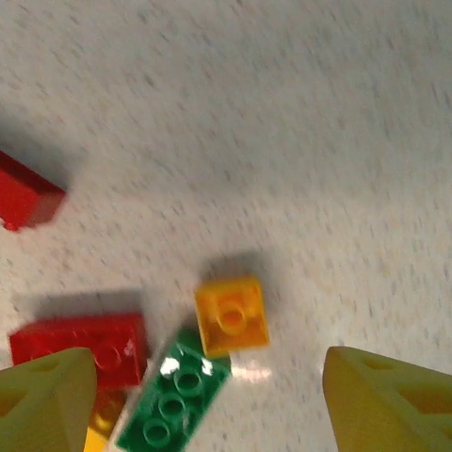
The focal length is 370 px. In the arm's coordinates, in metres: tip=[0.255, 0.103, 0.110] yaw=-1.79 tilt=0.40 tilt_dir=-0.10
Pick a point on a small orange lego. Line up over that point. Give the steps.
Small orange lego: pixel (231, 317)
Going straight down, the gripper lands at: (216, 290)
Gap right in the image ≈ 0.006 m
Gap up in the image ≈ -0.014 m
Image right, in the arm's axes = (cos(yaw), sin(yaw)) = (cos(-1.79), sin(-1.79)) = (-0.217, -0.976)
Image up, in the arm's axes = (-sin(yaw), cos(yaw)) = (0.976, -0.217)
Move = gap right * image right + gap up * image up = 0.006 * (-0.217, -0.976) + (-0.014) * (0.976, -0.217) = (-0.015, -0.003) m
Goal = tip + move = (0.255, 0.103) + (-0.015, -0.003) = (0.240, 0.100) m
Length of the move = sqrt((-0.015)^2 + (-0.003)^2) = 0.015 m
Lined up already (within 0.02 m)? 0.015 < 0.02, so yes
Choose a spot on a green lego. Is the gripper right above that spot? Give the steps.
Green lego: pixel (172, 396)
Going straight down, the gripper lands at: (216, 290)
Gap right in the image ≈ -0.022 m
Gap up in the image ≈ -0.052 m
Image right, in the arm's axes = (cos(yaw), sin(yaw)) = (cos(-1.79), sin(-1.79)) = (-0.217, -0.976)
Image up, in the arm's axes = (-sin(yaw), cos(yaw)) = (0.976, -0.217)
Move = gap right * image right + gap up * image up = -0.022 * (-0.217, -0.976) + (-0.052) * (0.976, -0.217) = (-0.046, 0.033) m
Goal = tip + move = (0.255, 0.103) + (-0.046, 0.033) = (0.209, 0.136) m
Length of the move = sqrt((-0.046)^2 + 0.033^2) = 0.057 m
Lined up (within 0.02 m)? 0.057 >= 0.02, so no
